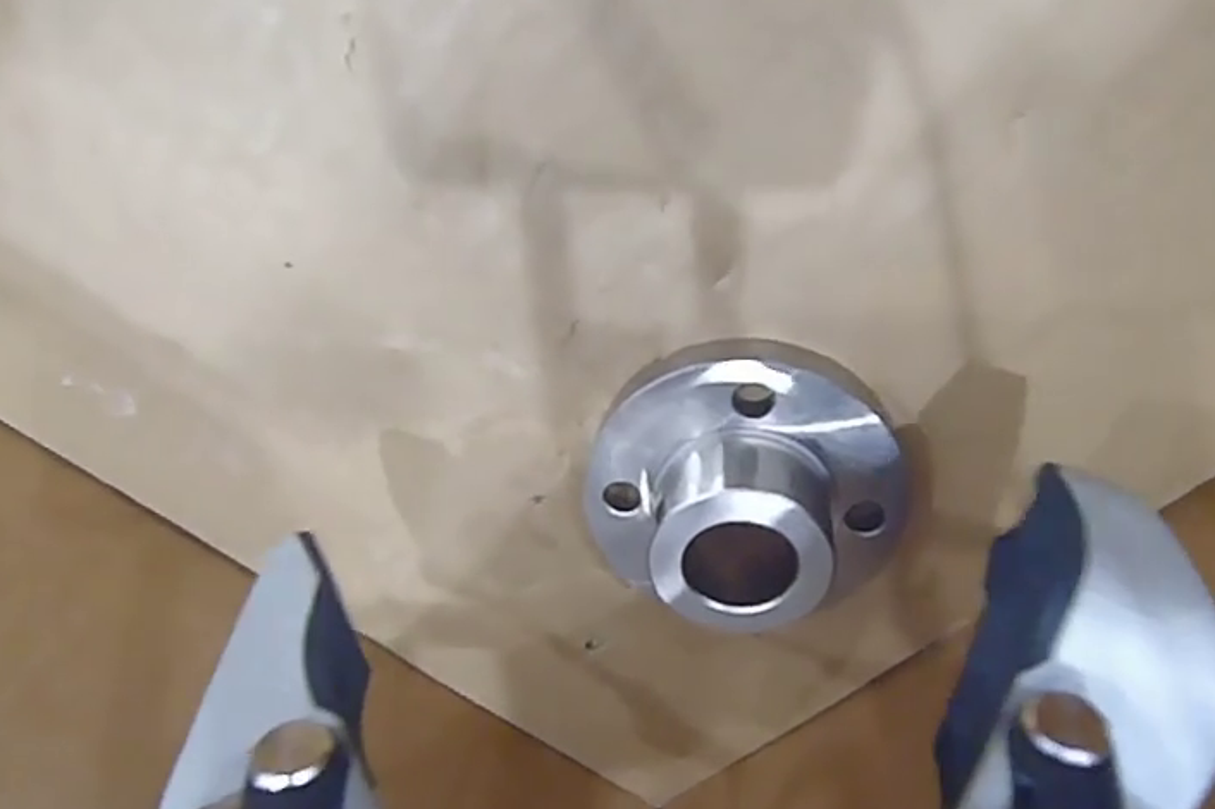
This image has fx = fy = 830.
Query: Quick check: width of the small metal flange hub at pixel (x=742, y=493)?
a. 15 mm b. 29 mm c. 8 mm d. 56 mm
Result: d
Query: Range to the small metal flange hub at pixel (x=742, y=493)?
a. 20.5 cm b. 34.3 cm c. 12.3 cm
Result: c
